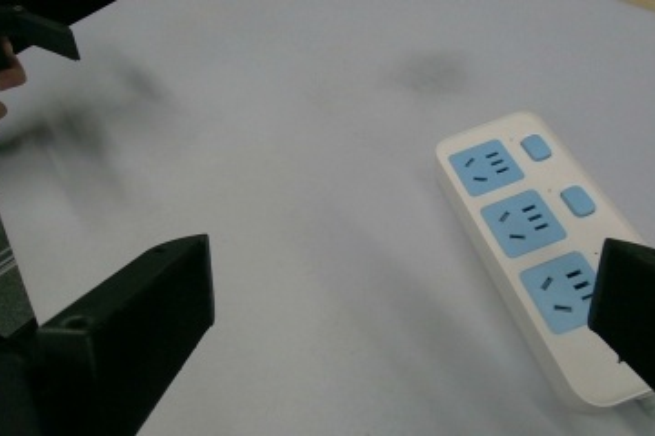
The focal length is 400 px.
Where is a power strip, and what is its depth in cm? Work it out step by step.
Location: (530, 237)
Opposite edges: (500, 291), (627, 223)
Apparent span = sqrt((627 - 500)^2 + (291 - 223)^2) = 144 px
Real span: about 7.3 cm
Distance = focal length * real span / apparent span = 400 * 7.3 / 144 = 20.3 cm
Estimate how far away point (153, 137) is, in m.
0.351
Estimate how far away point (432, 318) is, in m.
0.224
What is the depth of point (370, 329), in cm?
22.7
